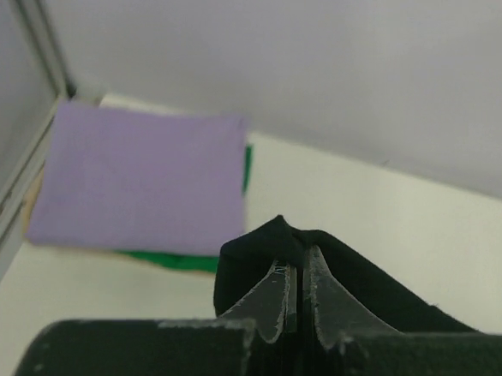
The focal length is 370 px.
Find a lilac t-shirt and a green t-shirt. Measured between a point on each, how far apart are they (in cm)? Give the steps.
Lilac t-shirt: pixel (140, 184), depth ≈ 46.2 cm
Green t-shirt: pixel (183, 260), depth ≈ 46.4 cm
Offset across the image ≈ 11.0 cm
Depth offset = 46.4 - 46.2 = 0.2 cm
Straight-line distance = √(offset across the image² + depth offset²) = √(11.0² + 0.2²) = 11.0 cm
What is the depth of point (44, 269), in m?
0.45
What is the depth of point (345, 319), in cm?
7.7
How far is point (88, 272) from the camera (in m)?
0.46
